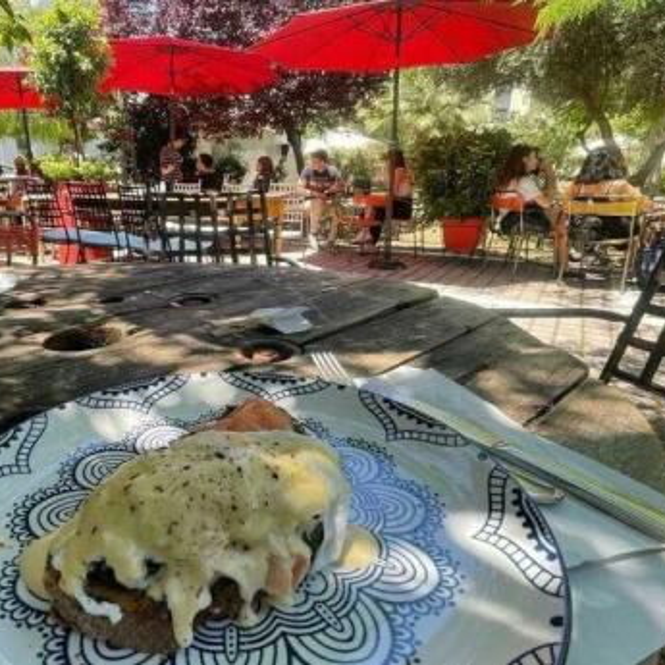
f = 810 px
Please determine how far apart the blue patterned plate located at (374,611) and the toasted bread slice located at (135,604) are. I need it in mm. It comes to 85 millimeters.
